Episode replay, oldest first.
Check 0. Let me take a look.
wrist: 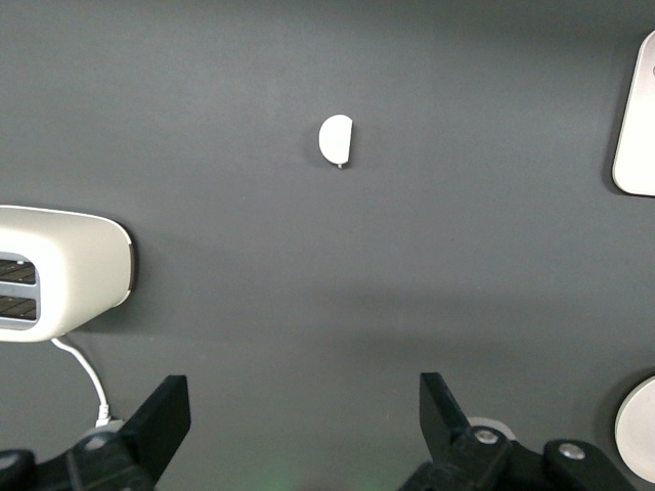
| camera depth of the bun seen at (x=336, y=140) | 20.8in |
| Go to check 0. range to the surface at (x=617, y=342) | 24.1in |
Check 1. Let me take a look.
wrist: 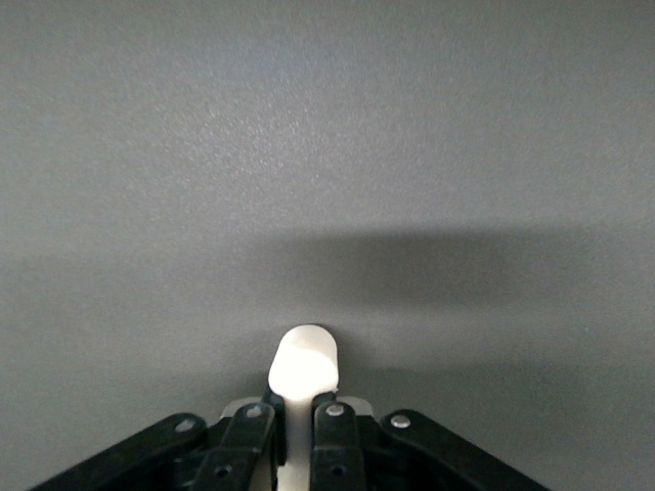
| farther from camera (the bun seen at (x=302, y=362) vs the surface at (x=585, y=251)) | The surface at (x=585, y=251) |
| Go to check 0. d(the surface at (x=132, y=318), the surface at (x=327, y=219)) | 13.3in |
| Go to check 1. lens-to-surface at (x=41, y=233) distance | 6.5in |
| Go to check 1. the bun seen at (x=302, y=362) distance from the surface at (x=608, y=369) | 5.0in |
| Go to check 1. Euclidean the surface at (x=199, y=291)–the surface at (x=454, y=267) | 4.1in |
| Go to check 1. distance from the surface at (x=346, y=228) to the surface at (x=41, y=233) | 5.1in |
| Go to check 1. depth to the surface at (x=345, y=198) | 6.2in |
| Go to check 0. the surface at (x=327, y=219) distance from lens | 22.8in |
